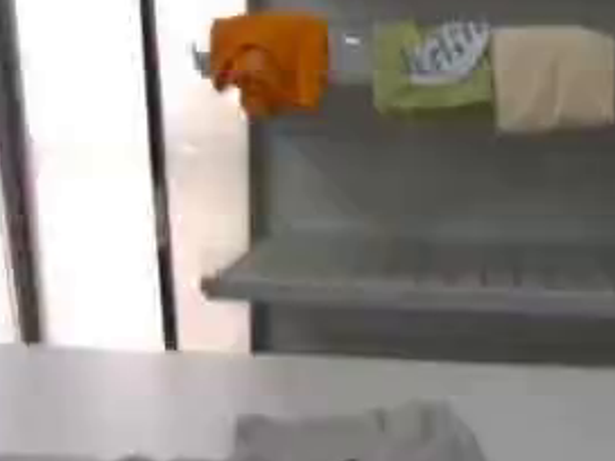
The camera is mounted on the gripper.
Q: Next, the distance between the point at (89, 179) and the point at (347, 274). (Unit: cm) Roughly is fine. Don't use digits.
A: ninety-three centimetres
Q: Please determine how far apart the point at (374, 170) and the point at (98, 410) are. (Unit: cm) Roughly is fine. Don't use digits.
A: one hundred four centimetres
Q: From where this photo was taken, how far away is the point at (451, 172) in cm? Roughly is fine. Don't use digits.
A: one hundred fifty-six centimetres
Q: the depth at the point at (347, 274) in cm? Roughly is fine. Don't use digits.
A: one hundred thirty-two centimetres
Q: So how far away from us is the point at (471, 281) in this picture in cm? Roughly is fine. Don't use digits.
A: one hundred twenty-seven centimetres
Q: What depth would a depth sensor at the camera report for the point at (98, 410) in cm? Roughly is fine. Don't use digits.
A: sixty-four centimetres
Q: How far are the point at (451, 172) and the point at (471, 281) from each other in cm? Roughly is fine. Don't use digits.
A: thirty-six centimetres
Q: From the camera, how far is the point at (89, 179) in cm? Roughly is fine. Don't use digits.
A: two hundred two centimetres
